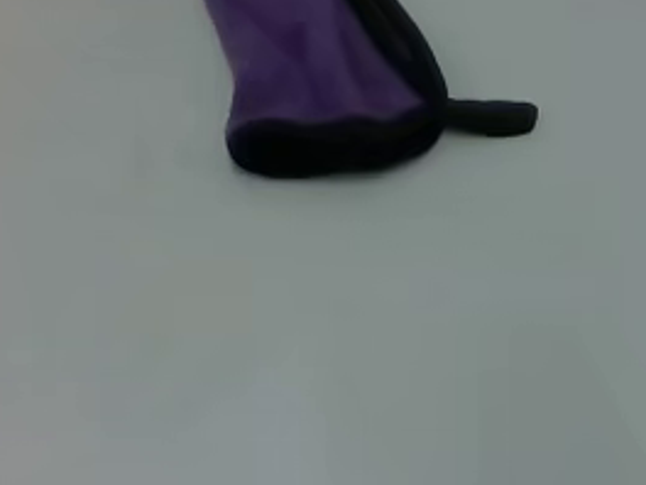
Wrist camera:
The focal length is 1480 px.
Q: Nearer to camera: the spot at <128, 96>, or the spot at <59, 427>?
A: spot at <59, 427>
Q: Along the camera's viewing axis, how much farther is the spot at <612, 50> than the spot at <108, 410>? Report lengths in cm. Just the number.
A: 9.3
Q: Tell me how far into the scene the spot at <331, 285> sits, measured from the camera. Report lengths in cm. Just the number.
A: 56.8
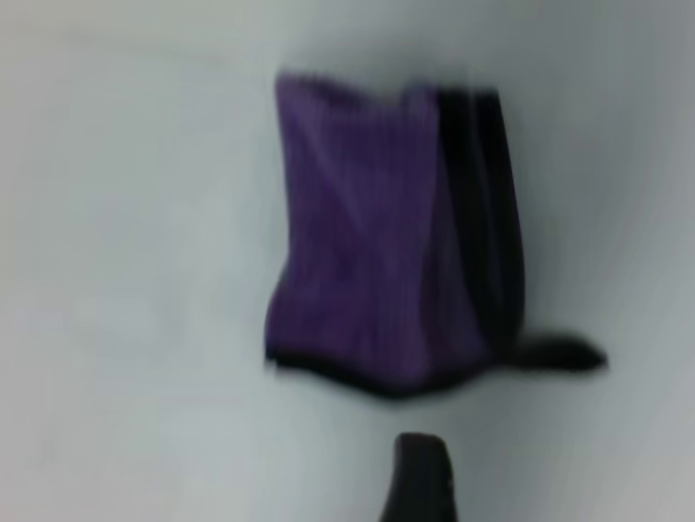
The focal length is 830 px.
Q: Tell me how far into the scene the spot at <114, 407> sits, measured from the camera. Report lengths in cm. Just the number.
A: 33.0
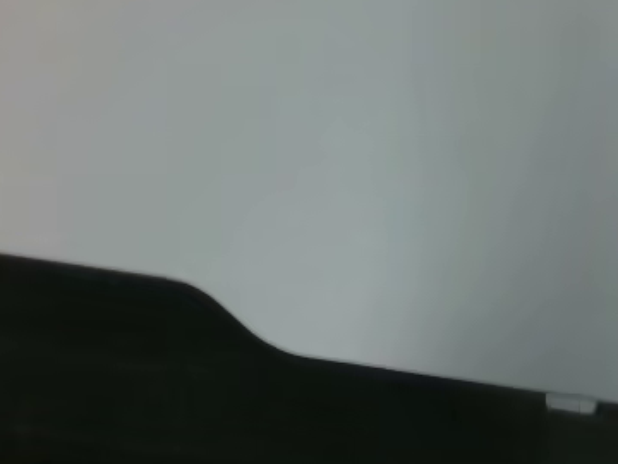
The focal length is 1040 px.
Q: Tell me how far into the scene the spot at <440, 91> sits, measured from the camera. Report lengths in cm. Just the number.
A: 46.7
